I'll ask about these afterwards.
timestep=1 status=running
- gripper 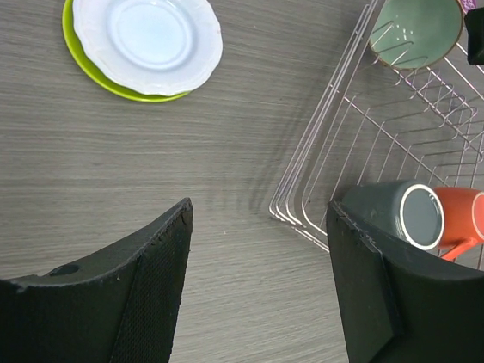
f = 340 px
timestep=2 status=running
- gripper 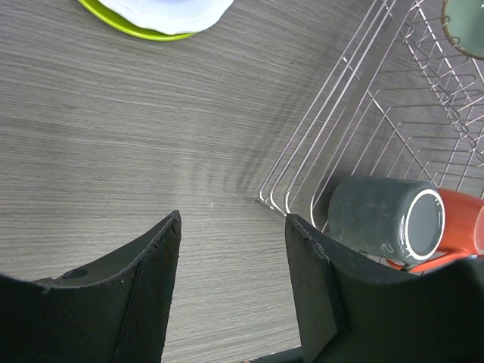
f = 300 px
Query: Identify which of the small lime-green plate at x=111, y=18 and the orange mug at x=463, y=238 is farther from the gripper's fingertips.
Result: the orange mug
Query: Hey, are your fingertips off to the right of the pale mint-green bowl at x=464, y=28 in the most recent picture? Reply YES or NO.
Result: NO
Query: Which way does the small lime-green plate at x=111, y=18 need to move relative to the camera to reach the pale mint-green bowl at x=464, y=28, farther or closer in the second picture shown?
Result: farther
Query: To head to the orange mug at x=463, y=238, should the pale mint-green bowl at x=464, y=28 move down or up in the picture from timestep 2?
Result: down
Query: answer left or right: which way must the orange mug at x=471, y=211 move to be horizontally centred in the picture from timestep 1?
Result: left
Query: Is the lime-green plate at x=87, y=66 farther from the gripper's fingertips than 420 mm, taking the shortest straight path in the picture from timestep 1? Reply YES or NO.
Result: NO
